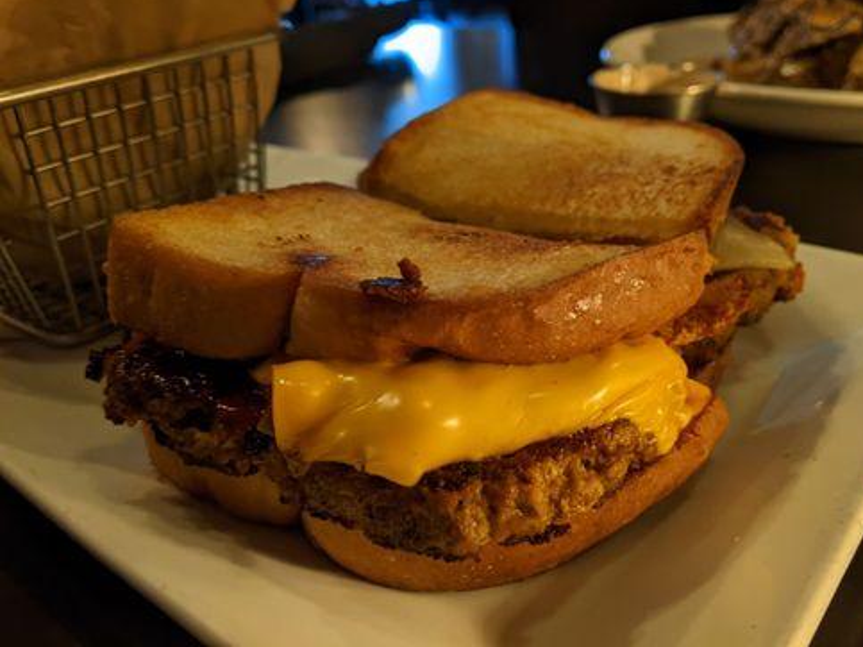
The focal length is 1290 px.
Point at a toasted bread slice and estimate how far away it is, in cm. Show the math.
Pixel: (381, 281)
Edge pixels: (108, 270), (697, 292)
Span in the image = sqrt((697 - 108)**2 + (292 - 270)**2) = 589 px
True span ~ 12.0 cm
Distance from the camera = focal length * true span / span in the image = 1290 * 12.0 / 589 = 26.3 cm
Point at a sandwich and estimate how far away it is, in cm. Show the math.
Pixel: (410, 376)
Edge pixels: (93, 354), (720, 429)
Span in the image = sqrt((720 - 93)**2 + (429 - 354)**2) = 631 px
True span ~ 12.4 cm
Distance from the camera = focal length * true span / span in the image = 1290 * 12.4 / 631 = 25.4 cm
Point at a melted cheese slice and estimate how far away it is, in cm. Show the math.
Pixel: (472, 406)
Edge pixels: (276, 420), (708, 392)
Span in the image = sqrt((708 - 276)**2 + (420 - 392)**2) = 433 px
True span ~ 8.2 cm
Distance from the camera = focal length * true span / span in the image = 1290 * 8.2 / 433 = 24.4 cm
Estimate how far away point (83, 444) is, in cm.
28.8
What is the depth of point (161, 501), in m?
0.27
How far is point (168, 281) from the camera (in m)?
0.27
